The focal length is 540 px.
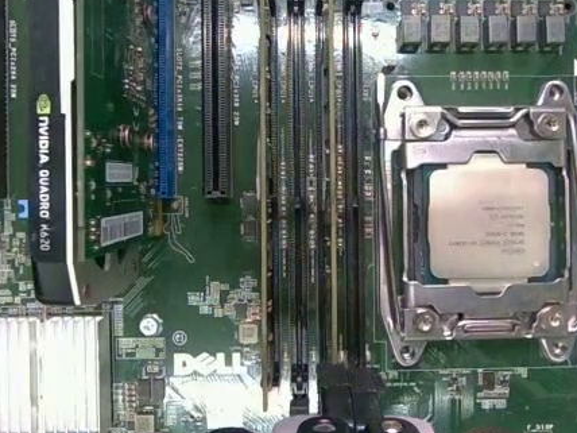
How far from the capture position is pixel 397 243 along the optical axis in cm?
19.1

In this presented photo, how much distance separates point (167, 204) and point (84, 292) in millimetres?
65

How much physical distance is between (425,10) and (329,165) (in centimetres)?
6.7

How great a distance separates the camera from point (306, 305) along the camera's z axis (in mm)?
193

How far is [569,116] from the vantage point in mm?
186

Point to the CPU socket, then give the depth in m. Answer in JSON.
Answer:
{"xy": [488, 213], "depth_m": 0.185}

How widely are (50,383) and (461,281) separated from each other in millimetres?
147

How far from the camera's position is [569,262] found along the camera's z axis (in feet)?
0.613

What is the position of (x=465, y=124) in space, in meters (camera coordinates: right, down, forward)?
(0.063, -0.033, 0.186)

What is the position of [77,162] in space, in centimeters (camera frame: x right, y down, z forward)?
(-4.9, -1.3, 12.6)

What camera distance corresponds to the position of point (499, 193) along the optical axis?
18.5 centimetres

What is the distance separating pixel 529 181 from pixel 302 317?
0.094 meters

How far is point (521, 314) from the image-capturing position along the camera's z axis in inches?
7.43

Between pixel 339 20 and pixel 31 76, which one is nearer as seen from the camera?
pixel 31 76

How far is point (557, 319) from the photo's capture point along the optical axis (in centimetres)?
18.8

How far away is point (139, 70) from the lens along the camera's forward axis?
0.161 meters

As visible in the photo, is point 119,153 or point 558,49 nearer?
point 119,153
